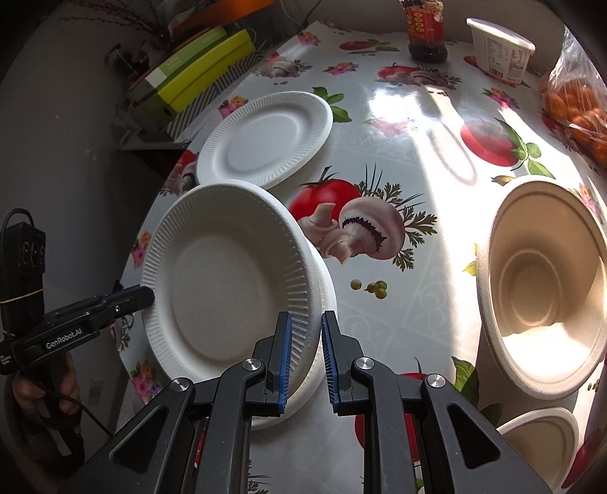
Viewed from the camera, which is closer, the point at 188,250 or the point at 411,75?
the point at 188,250

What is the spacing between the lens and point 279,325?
0.11m

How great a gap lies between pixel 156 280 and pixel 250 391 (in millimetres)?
156

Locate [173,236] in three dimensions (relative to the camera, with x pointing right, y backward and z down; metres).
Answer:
(-0.108, -0.174, -0.018)

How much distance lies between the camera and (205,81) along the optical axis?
0.36 metres

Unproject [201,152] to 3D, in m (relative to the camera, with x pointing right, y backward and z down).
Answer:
(-0.134, -0.265, -0.139)

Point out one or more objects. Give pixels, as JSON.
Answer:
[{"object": "white tub", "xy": [500, 49]}, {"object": "sauce jar", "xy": [424, 30]}]

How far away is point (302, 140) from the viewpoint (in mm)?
225

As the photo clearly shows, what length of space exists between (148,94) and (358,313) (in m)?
0.56

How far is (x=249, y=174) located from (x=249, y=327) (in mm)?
160

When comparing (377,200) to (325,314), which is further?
(377,200)

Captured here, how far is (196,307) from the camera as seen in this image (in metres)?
0.17

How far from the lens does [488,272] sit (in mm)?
87

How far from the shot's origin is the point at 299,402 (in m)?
0.14

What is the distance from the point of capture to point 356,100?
9.14 inches

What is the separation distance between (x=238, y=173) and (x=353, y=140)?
127 millimetres

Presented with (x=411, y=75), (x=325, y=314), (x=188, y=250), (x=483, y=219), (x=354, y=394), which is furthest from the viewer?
(x=411, y=75)

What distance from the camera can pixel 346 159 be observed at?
0.20m
